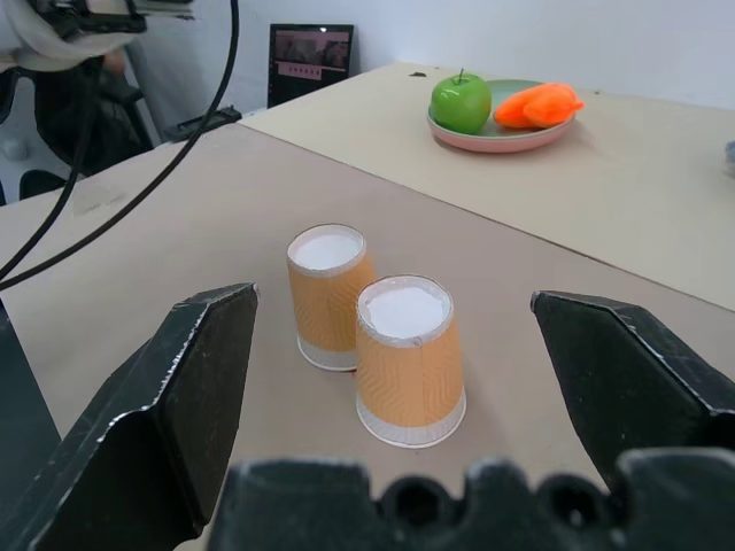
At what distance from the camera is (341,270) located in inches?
11.06

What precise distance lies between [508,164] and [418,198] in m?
0.125

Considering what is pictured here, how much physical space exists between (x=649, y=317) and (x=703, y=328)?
30.6 cm

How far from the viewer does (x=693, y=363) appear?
6.3 centimetres

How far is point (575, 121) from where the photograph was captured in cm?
61.0

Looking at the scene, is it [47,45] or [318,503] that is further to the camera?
[47,45]

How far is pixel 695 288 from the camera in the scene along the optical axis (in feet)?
1.114

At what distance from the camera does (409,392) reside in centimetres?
24.5

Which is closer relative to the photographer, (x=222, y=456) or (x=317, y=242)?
(x=222, y=456)

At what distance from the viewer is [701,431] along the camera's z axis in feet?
0.189

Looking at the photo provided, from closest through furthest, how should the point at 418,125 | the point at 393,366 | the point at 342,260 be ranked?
the point at 393,366 < the point at 342,260 < the point at 418,125

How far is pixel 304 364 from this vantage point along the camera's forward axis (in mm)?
326

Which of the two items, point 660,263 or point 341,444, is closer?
point 341,444

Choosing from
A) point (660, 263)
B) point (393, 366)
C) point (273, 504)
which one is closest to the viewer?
point (273, 504)

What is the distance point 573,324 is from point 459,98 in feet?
1.716

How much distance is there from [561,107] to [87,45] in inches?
18.71

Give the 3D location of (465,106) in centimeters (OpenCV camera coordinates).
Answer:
(12.8, -20.0, 55.2)

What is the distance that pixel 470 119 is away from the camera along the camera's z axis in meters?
0.558

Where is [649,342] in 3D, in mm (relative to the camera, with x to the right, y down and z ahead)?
(43, 11, 67)

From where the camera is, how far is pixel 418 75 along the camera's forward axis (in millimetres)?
865

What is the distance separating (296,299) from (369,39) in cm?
86.4

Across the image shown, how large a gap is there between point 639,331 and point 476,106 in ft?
1.749

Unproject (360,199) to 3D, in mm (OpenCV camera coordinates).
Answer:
(-1, -79, 507)
